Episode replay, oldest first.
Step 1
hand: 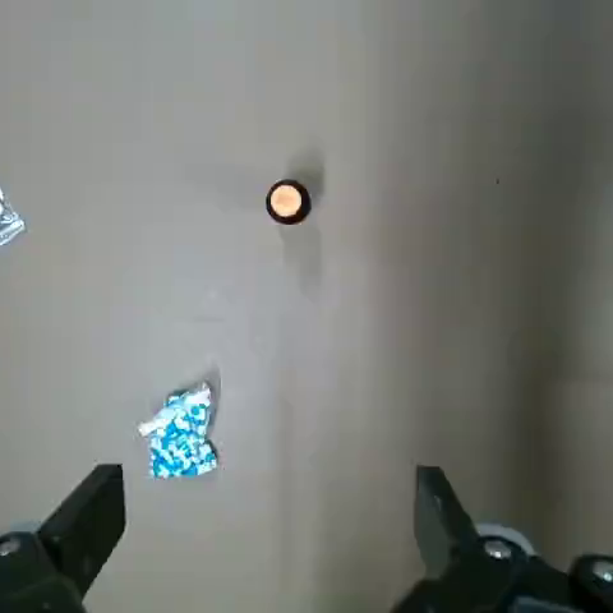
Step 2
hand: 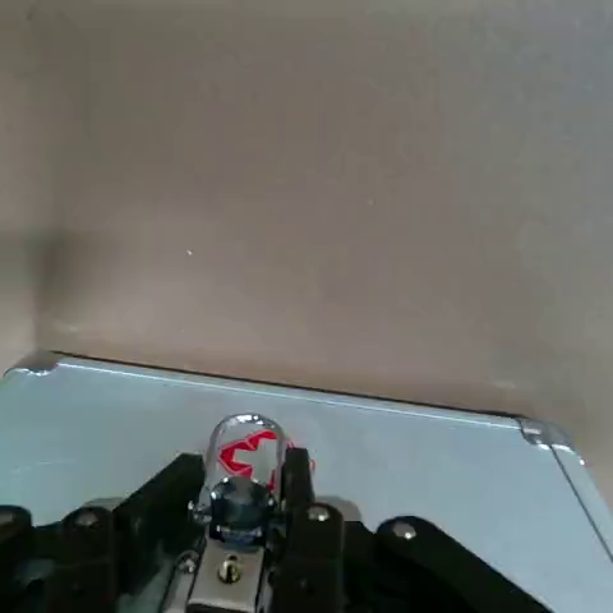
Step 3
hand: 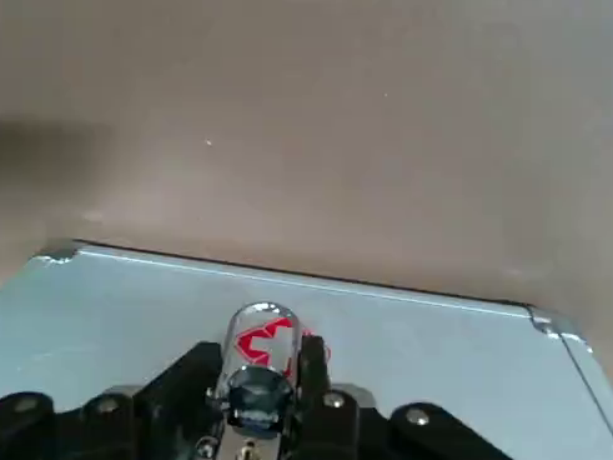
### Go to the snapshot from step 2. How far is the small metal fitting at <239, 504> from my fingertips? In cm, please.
2.4

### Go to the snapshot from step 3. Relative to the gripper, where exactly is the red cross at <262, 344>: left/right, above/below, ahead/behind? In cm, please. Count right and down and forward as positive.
+0.1, -0.3, +0.6

